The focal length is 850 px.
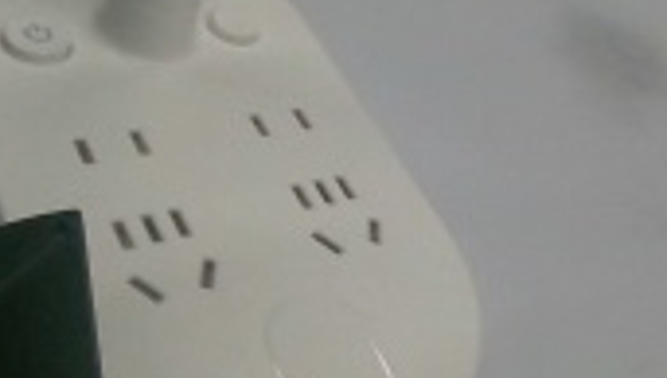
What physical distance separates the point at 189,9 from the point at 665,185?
20.1 centimetres

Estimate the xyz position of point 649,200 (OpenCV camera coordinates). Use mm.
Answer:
(120, 4, 310)

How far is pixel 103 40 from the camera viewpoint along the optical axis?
8.65 inches

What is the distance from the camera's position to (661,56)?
0.383 m

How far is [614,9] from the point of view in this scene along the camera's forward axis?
396 mm

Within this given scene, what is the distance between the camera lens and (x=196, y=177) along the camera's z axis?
200mm

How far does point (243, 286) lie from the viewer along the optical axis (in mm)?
184

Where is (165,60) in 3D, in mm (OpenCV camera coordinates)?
(-42, -33, 221)

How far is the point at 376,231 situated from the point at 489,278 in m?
0.066

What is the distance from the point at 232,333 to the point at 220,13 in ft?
0.327

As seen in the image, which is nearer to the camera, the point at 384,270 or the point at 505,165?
the point at 384,270

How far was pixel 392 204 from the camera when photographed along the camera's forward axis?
0.215 meters

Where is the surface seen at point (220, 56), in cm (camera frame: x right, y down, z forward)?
(-2.9, -3.5, 23.0)

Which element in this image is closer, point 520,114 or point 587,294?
point 587,294

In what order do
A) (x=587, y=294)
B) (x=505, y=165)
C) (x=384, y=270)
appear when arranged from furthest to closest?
(x=505, y=165), (x=587, y=294), (x=384, y=270)

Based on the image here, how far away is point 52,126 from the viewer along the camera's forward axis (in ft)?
0.648

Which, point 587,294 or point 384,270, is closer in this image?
point 384,270

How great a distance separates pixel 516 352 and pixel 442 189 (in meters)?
0.061

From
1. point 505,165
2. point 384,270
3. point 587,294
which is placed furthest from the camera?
point 505,165

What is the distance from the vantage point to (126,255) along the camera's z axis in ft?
0.592

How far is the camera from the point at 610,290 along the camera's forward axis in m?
0.272

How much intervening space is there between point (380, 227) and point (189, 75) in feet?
0.206

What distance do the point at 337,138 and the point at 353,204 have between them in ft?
0.072
